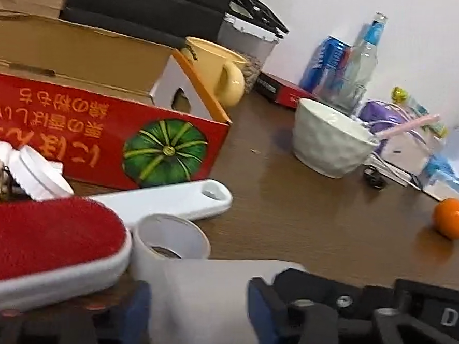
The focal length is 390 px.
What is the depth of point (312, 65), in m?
0.766
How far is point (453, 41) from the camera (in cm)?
77.2
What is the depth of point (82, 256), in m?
0.175
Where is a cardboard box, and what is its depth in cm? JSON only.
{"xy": [91, 97], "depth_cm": 23.2}
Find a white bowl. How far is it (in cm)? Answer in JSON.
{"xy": [332, 144], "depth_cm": 44.1}
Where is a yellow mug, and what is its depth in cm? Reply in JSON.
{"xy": [217, 65], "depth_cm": 50.2}
